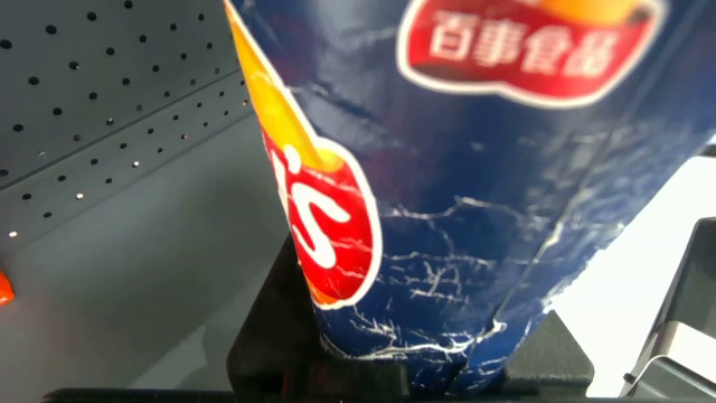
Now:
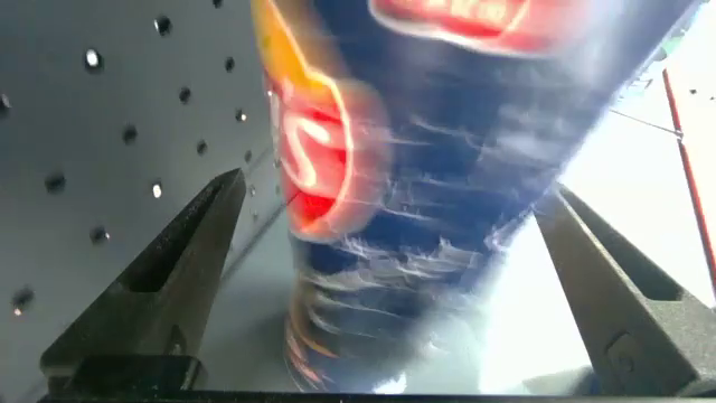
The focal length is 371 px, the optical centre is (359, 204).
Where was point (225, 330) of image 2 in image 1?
[211, 154]
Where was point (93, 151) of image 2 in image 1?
[158, 34]
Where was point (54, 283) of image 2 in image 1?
[136, 84]
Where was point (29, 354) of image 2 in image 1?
[124, 110]
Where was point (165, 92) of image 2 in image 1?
[191, 17]
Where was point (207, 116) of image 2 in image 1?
[213, 34]
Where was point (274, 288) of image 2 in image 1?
[243, 142]
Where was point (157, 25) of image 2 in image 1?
out of view
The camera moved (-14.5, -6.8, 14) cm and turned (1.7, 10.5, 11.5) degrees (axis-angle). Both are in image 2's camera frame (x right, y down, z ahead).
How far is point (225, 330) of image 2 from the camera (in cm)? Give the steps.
Same point in image 1: (211, 154)
Lens distortion: small
Without the rotation = (211, 154) rotated by (-1.7, -10.5, -11.5) degrees = (119, 201)
Parallax in y = 201 - 330 = -129 px
Pixels from centre = 201 - 204 = -3 px
Depth = (focal length * move down - pixels from centre * move ahead) / parallax = (371 * (-6.8) - (-3) * 14) / (-129) = (-2522.8 - (-42)) / (-129) = -2480.8 / (-129) = 19.2 cm
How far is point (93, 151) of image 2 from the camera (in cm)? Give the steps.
Same point in image 1: (158, 34)
Lens distortion: small
Without the rotation = (158, 34) rotated by (-1.7, -10.5, -11.5) degrees = (28, 81)
Parallax in y = 81 - 151 = -70 px
Pixels from centre = 81 - 204 = -123 px
Depth = (focal length * move down - pixels from centre * move ahead) / parallax = (371 * (-6.8) - (-123) * 14) / (-70) = (-2522.8 - (-1722)) / (-70) = -800.8 / (-70) = 11.4 cm
